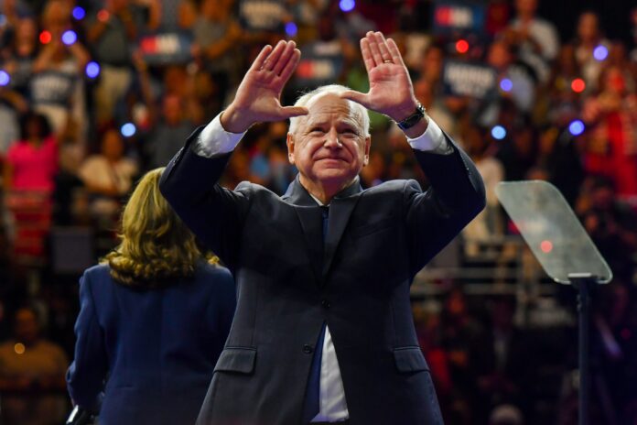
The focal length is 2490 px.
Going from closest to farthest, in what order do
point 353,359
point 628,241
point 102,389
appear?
point 353,359 → point 102,389 → point 628,241

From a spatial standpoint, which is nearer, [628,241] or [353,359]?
[353,359]

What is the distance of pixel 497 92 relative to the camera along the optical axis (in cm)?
2194

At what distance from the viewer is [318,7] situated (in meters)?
24.0

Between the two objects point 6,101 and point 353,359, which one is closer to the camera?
point 353,359

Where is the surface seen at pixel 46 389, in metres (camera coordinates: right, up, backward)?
(-1.87, -1.22, -17.11)

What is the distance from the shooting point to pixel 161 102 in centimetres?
2228

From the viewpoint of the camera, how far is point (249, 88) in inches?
256

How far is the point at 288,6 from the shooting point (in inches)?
943

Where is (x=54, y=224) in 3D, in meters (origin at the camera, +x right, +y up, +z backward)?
(-2.03, -0.09, -19.14)

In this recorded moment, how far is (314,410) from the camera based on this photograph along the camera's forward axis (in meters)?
6.46

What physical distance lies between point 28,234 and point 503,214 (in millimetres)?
3953

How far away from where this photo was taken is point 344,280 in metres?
6.67

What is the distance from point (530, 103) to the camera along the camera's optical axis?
23.3m

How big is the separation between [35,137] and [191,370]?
11813 millimetres

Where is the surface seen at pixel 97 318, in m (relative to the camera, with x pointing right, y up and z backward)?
(-0.78, -0.37, -8.74)

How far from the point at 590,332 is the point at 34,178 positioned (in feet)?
17.1

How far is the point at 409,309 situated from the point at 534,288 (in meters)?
12.8

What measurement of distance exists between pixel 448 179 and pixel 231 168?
13.6 m

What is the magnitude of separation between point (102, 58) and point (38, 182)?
3043 mm

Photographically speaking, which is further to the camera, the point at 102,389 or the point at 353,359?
the point at 102,389

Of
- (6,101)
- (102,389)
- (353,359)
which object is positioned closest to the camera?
(353,359)

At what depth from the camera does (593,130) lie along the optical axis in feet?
69.5
